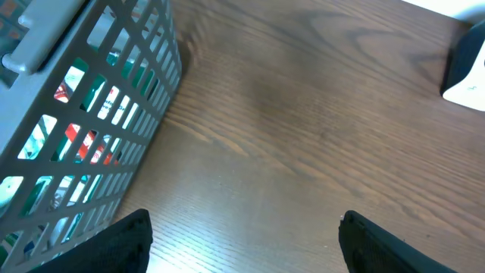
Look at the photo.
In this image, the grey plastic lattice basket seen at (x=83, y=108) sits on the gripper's left.
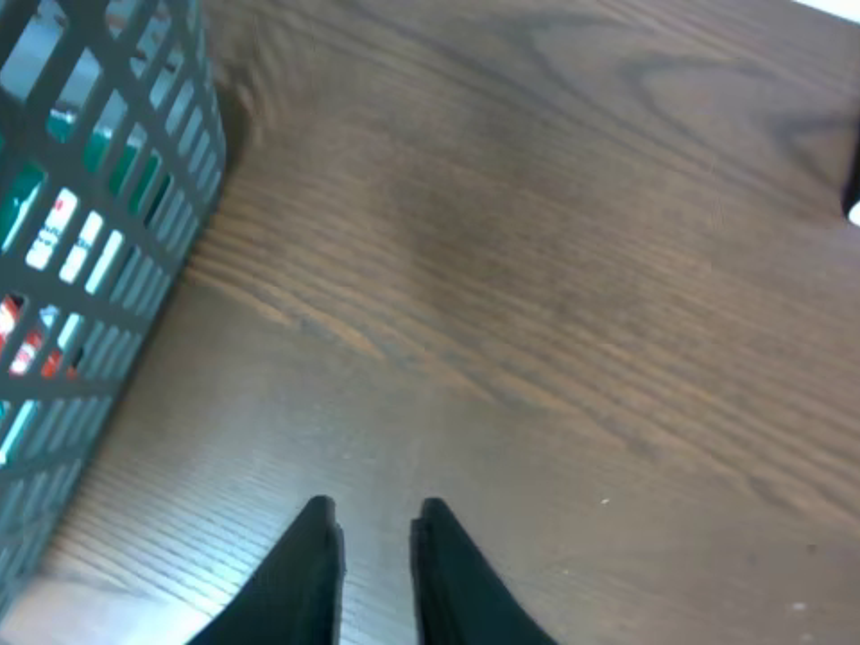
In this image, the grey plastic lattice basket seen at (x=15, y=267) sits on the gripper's left.
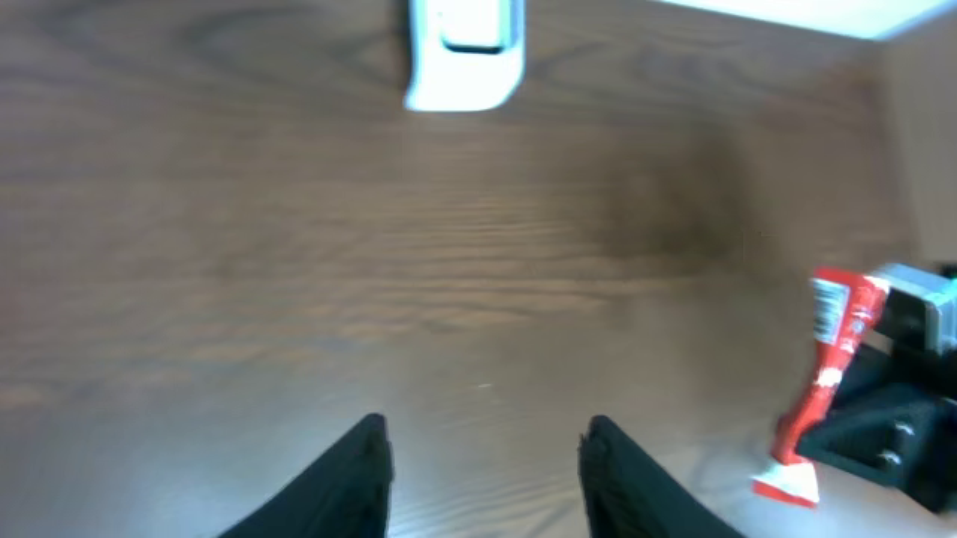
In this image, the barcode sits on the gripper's right.
